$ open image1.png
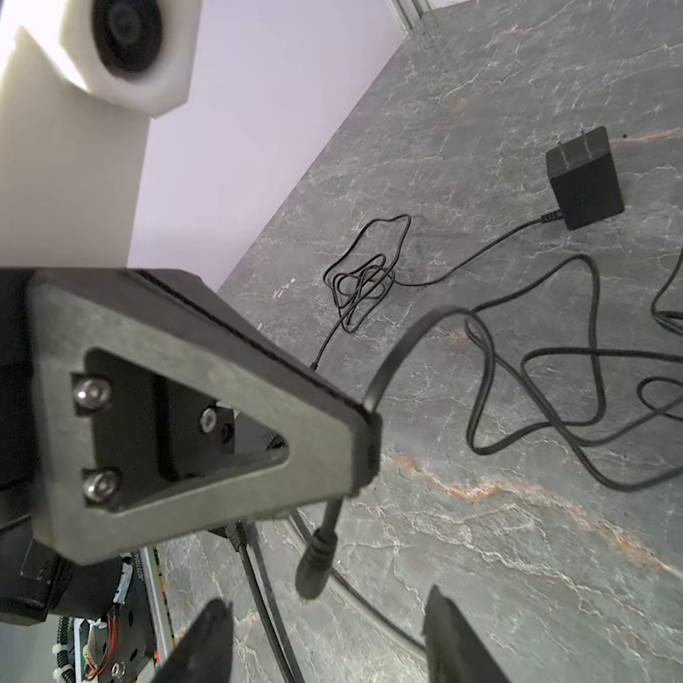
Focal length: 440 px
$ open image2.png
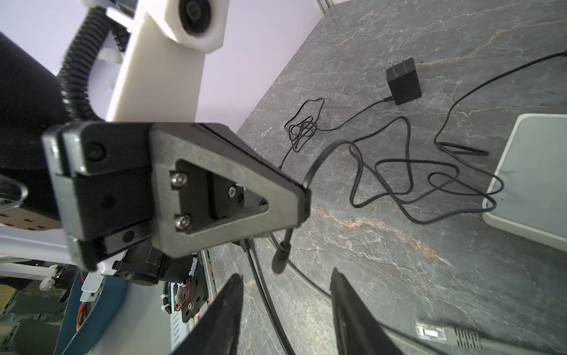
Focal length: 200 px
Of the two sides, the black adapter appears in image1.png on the right.
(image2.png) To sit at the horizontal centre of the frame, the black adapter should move left.
